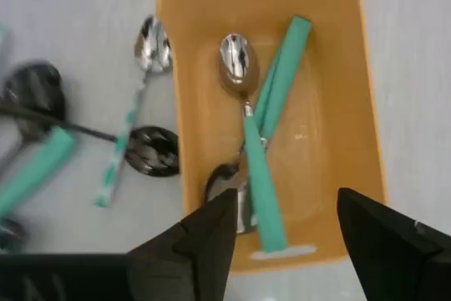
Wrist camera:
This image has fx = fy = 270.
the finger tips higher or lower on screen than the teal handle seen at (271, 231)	higher
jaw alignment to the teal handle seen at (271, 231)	left: 0 centimeters, down: 6 centimeters
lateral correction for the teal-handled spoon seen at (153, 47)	left: 11 centimeters
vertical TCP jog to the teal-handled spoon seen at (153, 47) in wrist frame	up: 6 centimeters
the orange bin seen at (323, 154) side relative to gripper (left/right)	right
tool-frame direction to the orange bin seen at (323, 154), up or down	down
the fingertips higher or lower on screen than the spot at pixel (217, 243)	higher
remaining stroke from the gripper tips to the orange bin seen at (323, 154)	14 centimeters
